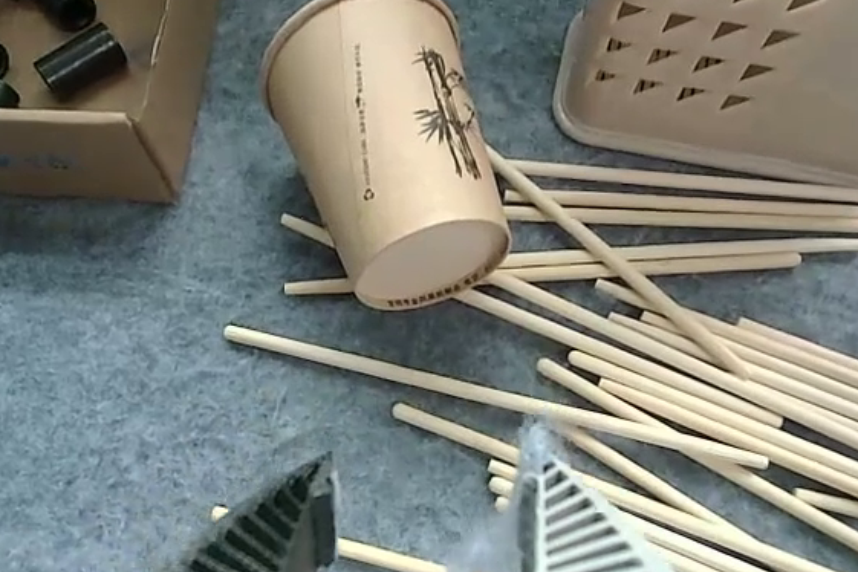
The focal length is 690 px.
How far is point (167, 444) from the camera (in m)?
0.247
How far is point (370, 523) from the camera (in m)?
0.235
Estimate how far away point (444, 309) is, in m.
0.257
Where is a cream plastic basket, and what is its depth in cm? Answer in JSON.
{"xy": [730, 83], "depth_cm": 23.7}
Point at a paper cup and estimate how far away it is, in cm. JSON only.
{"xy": [366, 94], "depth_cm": 20.7}
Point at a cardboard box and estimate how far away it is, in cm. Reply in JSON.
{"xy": [118, 143], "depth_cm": 24.1}
